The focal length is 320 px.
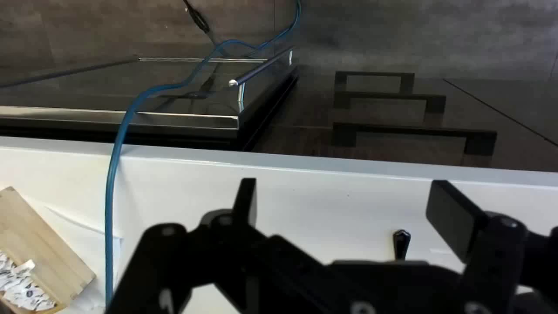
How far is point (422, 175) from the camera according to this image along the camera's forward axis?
1.153ft

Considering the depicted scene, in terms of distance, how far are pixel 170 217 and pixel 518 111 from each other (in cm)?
69.7

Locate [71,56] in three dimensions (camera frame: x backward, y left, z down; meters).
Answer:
(-1.309, 0.858, -0.417)

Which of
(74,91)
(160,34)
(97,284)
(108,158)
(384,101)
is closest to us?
(108,158)

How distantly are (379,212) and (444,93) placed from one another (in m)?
0.58

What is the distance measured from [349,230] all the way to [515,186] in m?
0.18

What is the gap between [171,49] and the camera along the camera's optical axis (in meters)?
1.23

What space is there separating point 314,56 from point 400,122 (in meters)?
0.66

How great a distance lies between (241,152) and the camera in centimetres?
40.7

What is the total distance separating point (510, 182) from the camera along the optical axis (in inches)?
13.21

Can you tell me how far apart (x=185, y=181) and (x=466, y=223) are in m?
0.33

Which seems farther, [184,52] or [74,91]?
[184,52]

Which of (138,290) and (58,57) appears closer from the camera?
(138,290)

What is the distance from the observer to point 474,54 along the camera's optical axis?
3.527ft

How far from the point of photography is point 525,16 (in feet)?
3.33

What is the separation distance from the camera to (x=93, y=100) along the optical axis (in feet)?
1.67

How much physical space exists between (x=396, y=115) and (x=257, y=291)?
0.59 m

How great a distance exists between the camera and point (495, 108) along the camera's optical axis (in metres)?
0.68

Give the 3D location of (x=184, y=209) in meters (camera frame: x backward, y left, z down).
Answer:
(-0.416, 0.125, 0.066)

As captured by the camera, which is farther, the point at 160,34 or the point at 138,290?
the point at 160,34

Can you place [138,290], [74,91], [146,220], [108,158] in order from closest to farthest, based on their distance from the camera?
[138,290], [108,158], [146,220], [74,91]

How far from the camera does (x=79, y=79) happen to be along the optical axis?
28.08 inches

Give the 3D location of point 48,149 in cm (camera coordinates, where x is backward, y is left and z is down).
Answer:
(-42.0, 30.5, -1.2)
